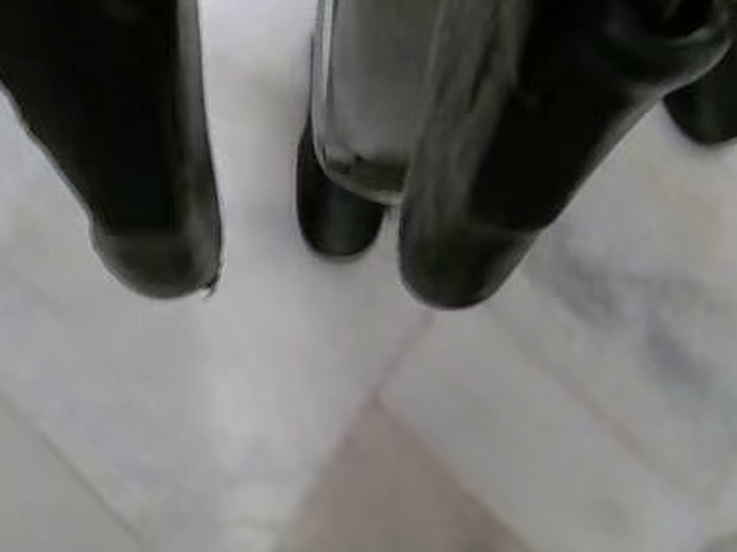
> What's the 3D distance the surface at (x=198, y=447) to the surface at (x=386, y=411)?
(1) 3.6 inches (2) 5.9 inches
2
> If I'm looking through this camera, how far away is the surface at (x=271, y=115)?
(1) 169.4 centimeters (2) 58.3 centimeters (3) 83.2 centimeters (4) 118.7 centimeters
2
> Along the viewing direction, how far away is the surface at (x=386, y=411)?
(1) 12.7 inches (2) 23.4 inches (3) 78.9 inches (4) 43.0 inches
2
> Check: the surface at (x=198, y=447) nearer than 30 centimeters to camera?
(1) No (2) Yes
1
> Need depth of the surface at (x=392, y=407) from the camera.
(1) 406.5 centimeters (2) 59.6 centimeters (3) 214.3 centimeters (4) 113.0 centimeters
2
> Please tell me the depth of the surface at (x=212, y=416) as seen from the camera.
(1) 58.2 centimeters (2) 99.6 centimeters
1
